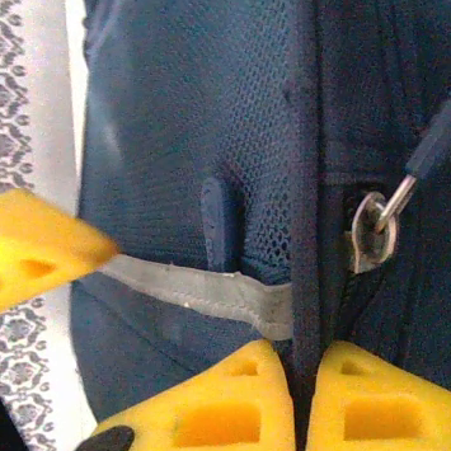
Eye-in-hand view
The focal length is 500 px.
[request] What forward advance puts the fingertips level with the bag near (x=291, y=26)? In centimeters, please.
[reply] 2.2 centimeters
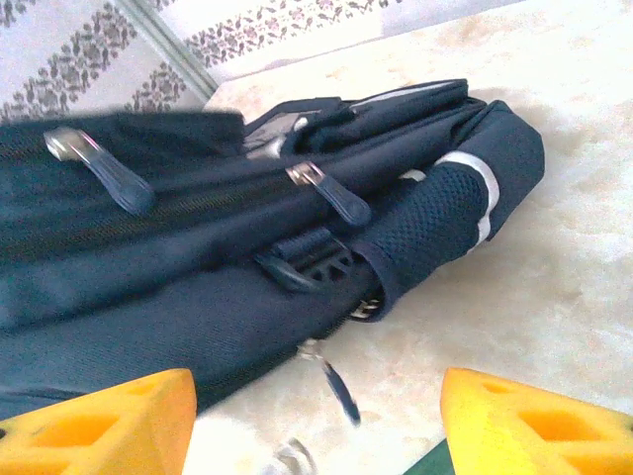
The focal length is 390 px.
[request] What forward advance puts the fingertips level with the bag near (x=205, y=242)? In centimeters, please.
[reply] 7.6 centimeters
